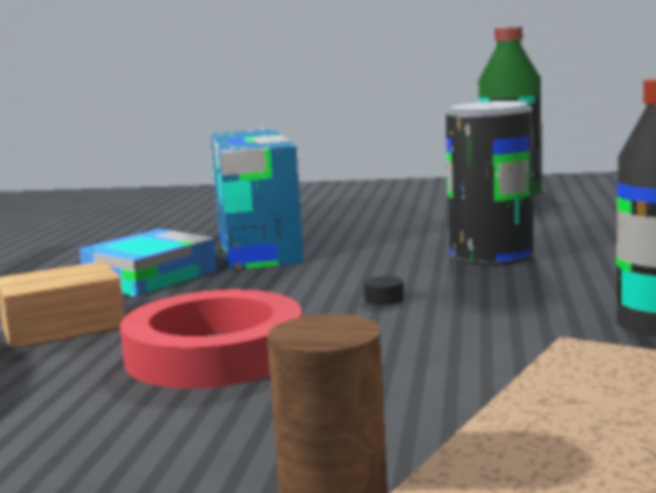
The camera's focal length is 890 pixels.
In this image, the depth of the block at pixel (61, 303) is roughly 0.574 meters.
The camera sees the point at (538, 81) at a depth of 0.952 meters.
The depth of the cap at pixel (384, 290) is 0.614 meters.
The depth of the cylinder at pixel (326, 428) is 0.304 meters.
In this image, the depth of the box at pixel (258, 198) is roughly 0.723 meters.
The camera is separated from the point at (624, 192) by 0.529 meters.
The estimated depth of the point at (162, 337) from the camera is 0.499 meters.
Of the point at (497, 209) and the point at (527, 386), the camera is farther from the point at (497, 209).
